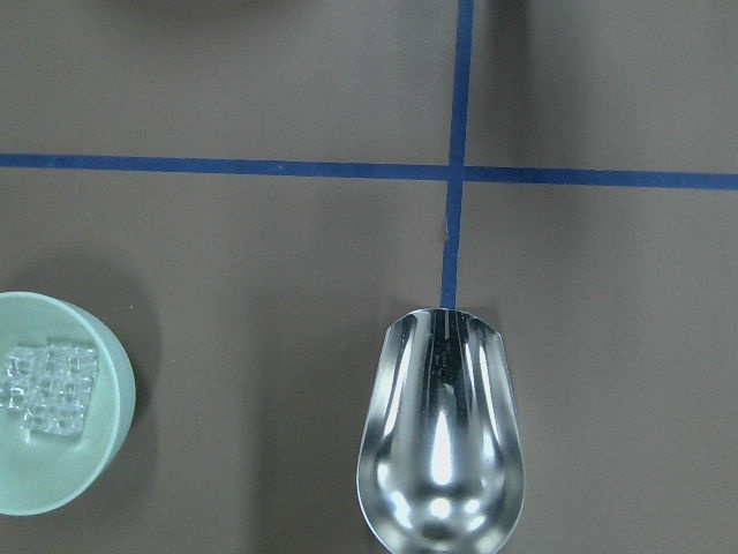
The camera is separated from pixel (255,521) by 36.3 cm.
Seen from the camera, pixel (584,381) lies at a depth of 34.1 cm.
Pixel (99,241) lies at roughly 38.1 cm from the camera.
